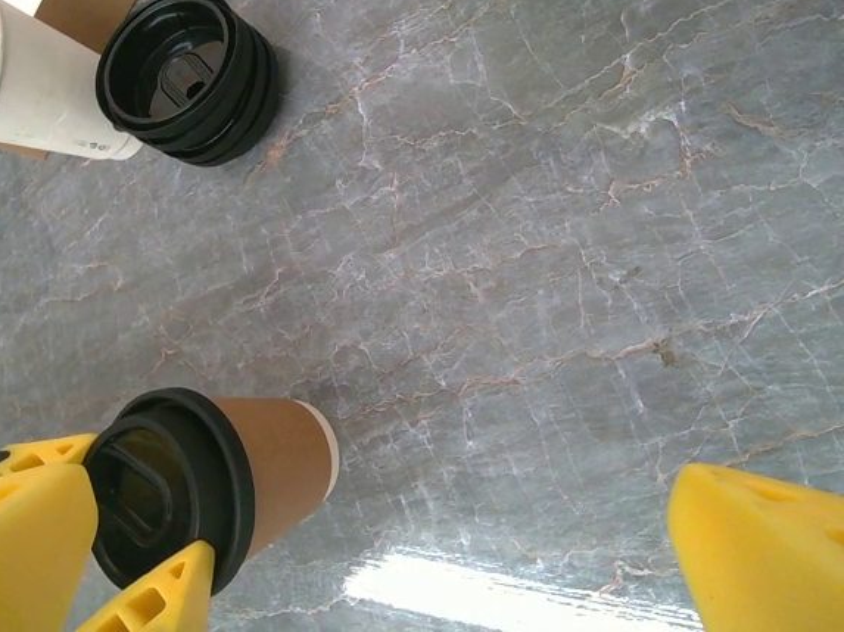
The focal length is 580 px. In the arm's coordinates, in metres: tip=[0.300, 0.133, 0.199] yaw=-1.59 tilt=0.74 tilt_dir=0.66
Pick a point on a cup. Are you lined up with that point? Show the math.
Cup: at (277, 463)
Where the gripper would land, going straight down: (590, 390)
Offset right in the picture ≈ -0.123 m
Offset up in the picture ≈ -0.032 m
Picture right, in the arm's axes = (cos(yaw), sin(yaw)) = (cos(-1.59), sin(-1.59)) = (-0.019, -1.000)
Picture up, in the arm's axes = (-sin(yaw), cos(yaw)) = (1.000, -0.019)
Move = offset right × picture right + offset up × picture up = -0.123 × (-0.019, -1.000) + (-0.032) × (1.000, -0.019) = (-0.030, 0.124) m
Target = tip + move = (0.300, 0.133) + (-0.030, 0.124) = (0.270, 0.257) m
Distance to move = √((-0.030)² + 0.124²) = 0.128 m
Lined up (within 0.02 m)? 0.128 ≥ 0.02, so no
